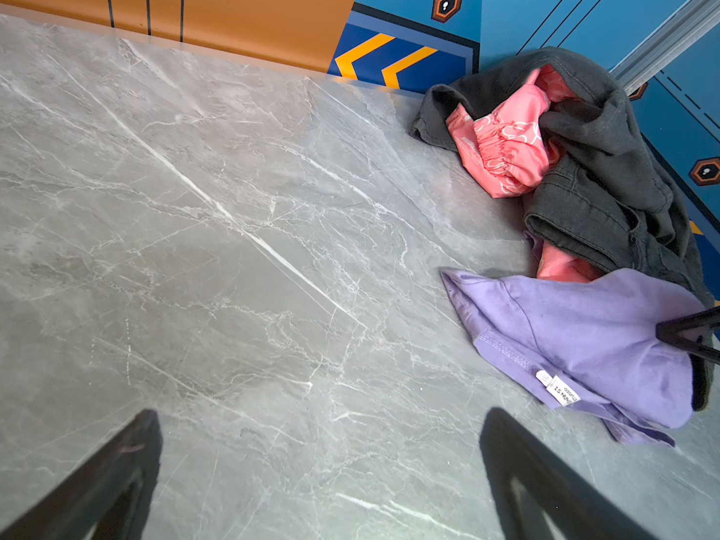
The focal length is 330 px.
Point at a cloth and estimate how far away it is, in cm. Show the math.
Pixel: (580, 327)
Endpoints: (477, 350), (690, 359)
Size in pixels = sqrt((690 - 477)**2 + (359 - 350)**2) = 213 px
Physical size ~ 22.0 cm
Distance from the camera = focal length * physical size / size in pixels = 330 * 22.0 / 213 = 34.1 cm
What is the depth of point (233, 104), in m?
0.363
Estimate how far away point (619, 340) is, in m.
0.326
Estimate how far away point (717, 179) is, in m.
0.554
